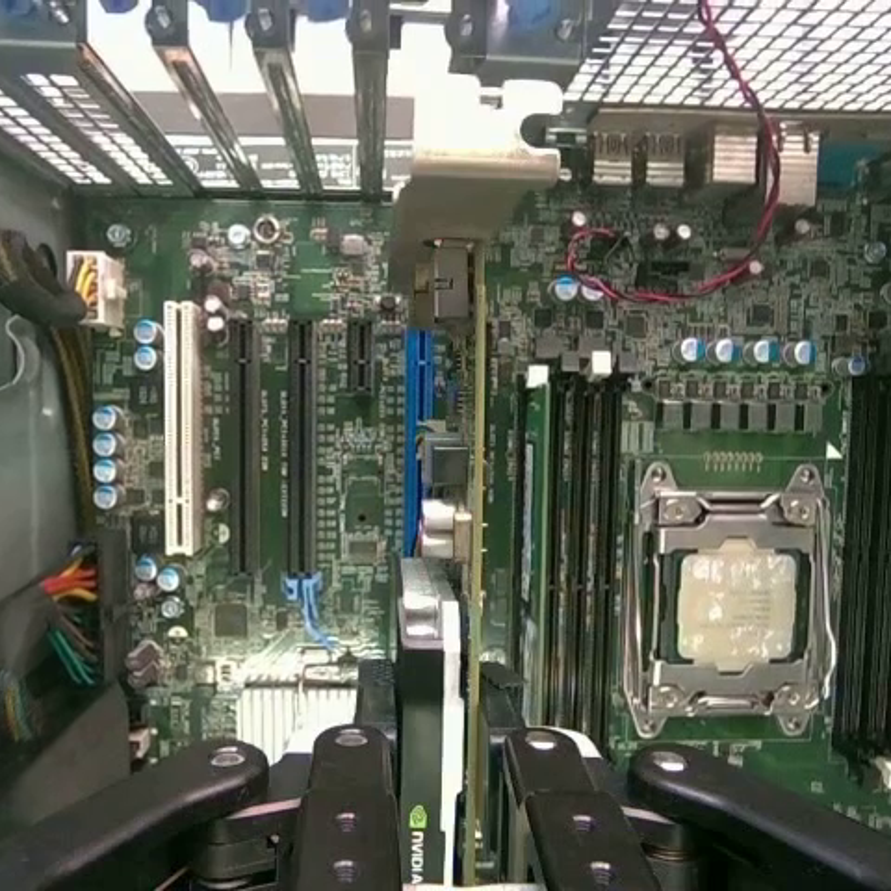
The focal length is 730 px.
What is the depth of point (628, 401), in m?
0.262
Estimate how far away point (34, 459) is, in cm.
23.2
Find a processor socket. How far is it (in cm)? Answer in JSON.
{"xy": [728, 635], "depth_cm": 26.3}
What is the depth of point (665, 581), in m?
0.264
